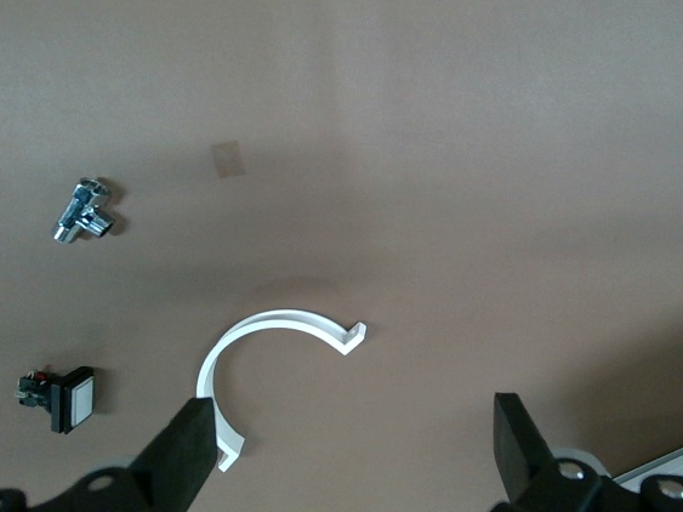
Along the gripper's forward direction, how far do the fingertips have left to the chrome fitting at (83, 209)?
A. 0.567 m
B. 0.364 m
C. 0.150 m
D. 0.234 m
D
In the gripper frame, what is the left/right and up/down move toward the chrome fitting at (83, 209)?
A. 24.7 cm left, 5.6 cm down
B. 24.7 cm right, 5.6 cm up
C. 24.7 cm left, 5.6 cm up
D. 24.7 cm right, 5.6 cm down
C
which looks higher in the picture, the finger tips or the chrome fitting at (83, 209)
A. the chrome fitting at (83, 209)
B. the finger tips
A
